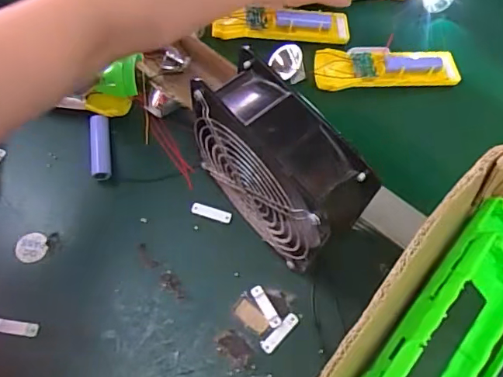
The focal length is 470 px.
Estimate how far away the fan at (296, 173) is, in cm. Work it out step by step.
Edge pixels: (194, 80), (339, 234)
True size ~ 17.4 cm
Size in the image = sqrt((339 - 194)**2 + (234 - 80)**2) = 212 px
Depth = focal length * true size / size in the image = 470 * 17.4 / 212 = 38.6 cm
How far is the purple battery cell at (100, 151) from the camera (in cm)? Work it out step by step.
Edge pixels: (98, 115), (102, 180)
True size ~ 6.5 cm
Size in the image = sqrt((102 - 98)**2 + (180 - 115)**2) = 65 px
Depth = focal length * true size / size in the image = 470 * 6.5 / 65 = 47.0 cm
